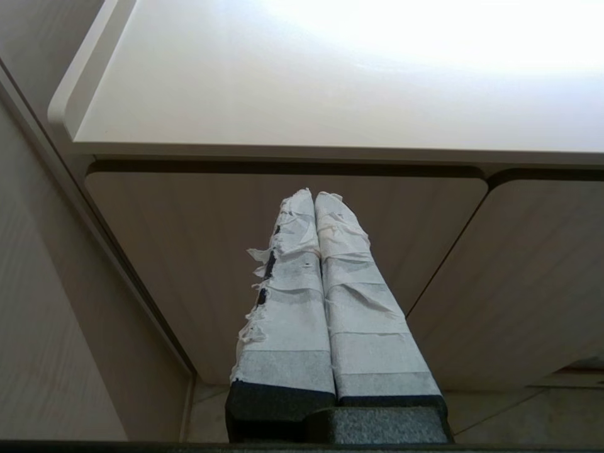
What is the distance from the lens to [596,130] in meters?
0.402

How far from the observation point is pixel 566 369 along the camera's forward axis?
109.0cm

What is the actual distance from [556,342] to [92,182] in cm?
83.4

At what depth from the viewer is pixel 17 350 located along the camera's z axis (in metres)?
0.387

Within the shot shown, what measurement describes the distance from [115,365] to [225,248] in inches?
11.37

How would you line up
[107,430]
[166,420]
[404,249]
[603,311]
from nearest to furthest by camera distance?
[404,249], [107,430], [603,311], [166,420]

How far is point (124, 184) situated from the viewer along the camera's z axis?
411 mm

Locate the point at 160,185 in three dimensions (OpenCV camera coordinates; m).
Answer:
(-0.145, -0.041, 0.411)

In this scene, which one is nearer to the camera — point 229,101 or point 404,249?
point 229,101

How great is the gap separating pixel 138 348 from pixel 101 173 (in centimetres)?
42.8

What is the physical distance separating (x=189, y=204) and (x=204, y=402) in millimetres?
834

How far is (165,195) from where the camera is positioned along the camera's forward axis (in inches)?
16.70

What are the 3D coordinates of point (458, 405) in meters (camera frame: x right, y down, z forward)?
(0.425, 0.487, 1.129)

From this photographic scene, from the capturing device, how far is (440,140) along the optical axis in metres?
0.384

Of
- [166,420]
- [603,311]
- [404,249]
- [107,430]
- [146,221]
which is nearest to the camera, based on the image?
[146,221]

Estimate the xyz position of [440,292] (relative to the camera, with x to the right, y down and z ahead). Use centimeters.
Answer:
(20.3, 9.6, 61.3)

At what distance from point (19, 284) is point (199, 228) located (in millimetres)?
189

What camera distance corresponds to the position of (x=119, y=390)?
63.6 cm

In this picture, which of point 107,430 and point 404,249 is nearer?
point 404,249

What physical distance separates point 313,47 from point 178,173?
0.675ft

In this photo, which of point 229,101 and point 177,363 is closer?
point 229,101

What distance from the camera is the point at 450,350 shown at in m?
0.828

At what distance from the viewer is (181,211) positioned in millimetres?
447
